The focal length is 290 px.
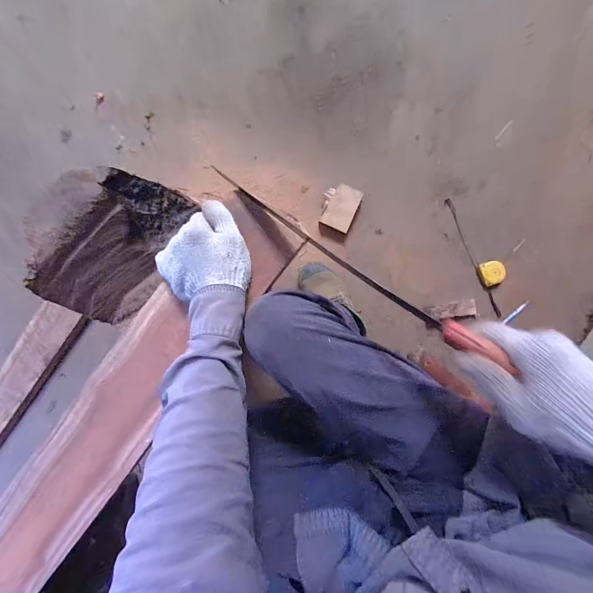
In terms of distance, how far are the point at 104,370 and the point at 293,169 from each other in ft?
2.121

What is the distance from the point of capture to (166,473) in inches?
9.91

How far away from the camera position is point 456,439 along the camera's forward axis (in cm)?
34.3

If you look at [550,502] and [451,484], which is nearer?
[550,502]

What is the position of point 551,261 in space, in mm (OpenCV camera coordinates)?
(694, -96, 786)

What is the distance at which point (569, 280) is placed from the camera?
77.6 centimetres

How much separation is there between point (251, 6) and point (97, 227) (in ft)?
2.489

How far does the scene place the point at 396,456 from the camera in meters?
0.362

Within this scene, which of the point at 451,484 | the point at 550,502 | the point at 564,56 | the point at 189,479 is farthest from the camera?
the point at 564,56

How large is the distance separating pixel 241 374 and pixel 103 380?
230 mm

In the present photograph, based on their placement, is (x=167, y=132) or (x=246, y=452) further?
(x=167, y=132)

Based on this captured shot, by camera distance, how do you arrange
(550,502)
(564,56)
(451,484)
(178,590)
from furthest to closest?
1. (564,56)
2. (451,484)
3. (550,502)
4. (178,590)

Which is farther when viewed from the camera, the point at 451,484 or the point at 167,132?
the point at 167,132

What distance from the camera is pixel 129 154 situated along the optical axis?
80.1 cm

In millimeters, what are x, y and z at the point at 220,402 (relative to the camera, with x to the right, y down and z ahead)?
(-80, 111, 311)

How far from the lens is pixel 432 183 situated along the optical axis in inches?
29.85

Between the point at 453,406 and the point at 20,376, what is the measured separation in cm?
106.2

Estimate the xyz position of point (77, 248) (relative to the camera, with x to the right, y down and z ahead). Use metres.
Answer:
(-0.329, -0.073, 0.451)

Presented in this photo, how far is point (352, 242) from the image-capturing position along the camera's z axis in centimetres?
77.7

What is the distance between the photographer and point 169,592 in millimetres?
203

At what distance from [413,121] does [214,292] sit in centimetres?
71.3

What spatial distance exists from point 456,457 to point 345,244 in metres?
0.549

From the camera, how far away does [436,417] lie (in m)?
0.356
